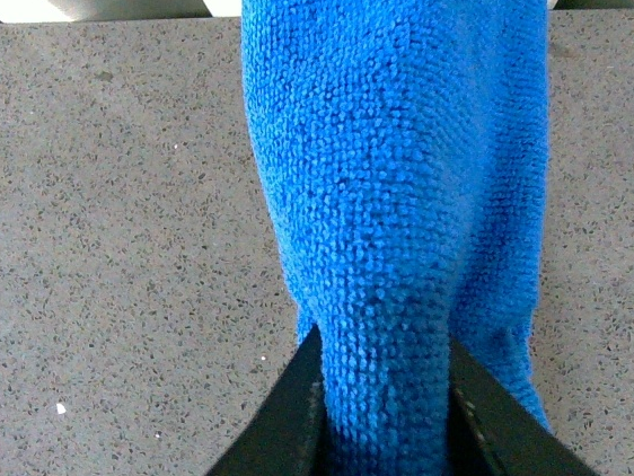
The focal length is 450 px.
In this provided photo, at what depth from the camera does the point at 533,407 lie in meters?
0.109

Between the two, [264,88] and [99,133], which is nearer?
[264,88]

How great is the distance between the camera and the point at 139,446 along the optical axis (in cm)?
25.0

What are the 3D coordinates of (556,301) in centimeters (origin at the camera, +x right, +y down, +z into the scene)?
(12.7, 3.4, 23.3)

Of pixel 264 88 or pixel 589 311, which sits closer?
pixel 264 88

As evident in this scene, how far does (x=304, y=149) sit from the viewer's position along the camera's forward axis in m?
0.081

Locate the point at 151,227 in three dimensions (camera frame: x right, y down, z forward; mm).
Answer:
(-100, -6, 276)

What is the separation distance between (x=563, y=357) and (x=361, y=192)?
208mm

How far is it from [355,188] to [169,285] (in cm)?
21.8

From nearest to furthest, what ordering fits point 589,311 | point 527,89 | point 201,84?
point 527,89 < point 589,311 < point 201,84

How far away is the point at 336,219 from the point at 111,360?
0.780 ft

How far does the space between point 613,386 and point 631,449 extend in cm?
3.0

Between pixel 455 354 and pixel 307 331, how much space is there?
0.092 ft

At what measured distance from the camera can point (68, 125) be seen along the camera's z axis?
30.2cm

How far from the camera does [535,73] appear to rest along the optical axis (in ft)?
0.439

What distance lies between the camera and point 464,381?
72mm

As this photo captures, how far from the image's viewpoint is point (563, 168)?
0.247 m

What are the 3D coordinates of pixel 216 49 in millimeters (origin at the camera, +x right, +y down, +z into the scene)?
(-66, -124, 296)

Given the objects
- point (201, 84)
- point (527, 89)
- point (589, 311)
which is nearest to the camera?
point (527, 89)

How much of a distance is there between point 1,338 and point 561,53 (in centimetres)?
37.9

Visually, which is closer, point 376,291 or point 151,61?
point 376,291

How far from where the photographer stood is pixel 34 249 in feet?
0.938

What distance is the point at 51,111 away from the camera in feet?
1.006
